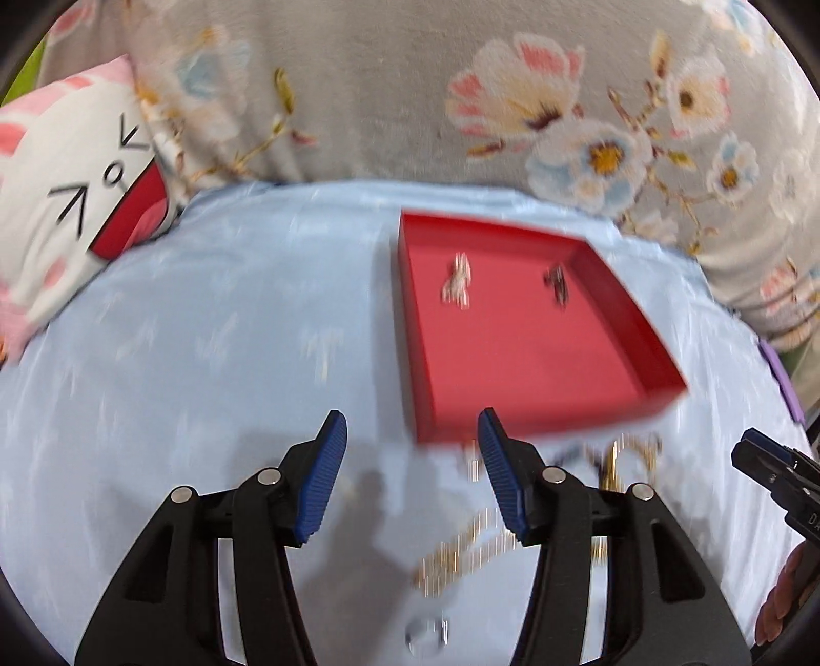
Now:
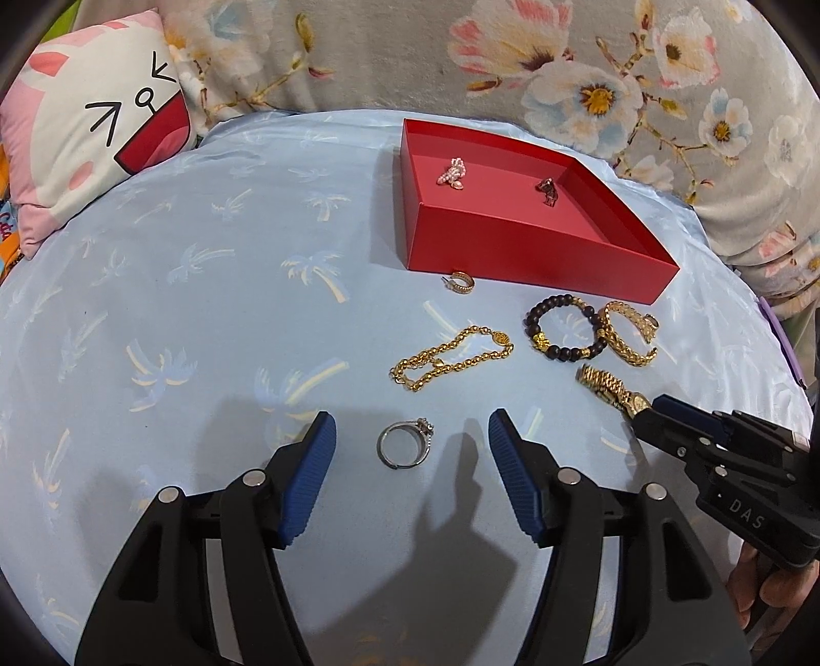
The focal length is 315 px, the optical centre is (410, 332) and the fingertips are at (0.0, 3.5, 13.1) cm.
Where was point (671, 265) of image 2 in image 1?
[680, 389]
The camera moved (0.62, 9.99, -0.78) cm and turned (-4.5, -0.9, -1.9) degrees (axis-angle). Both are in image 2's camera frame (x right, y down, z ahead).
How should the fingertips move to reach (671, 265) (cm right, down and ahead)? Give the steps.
Same point in image 1: (680, 389)
Lens distortion: too large to triangulate
Depth by eye ≈ 19.6 cm
Right of the camera ≈ 22.3 cm
Down from the camera ≈ -5.7 cm
From the fingertips = (right, down, depth) − fingertips = (22.3, -5.7, 19.6) − (0.0, 3.5, 13.1) = (22.3, -9.2, 6.5) cm
If I closed now, would that point be between the fingertips? no
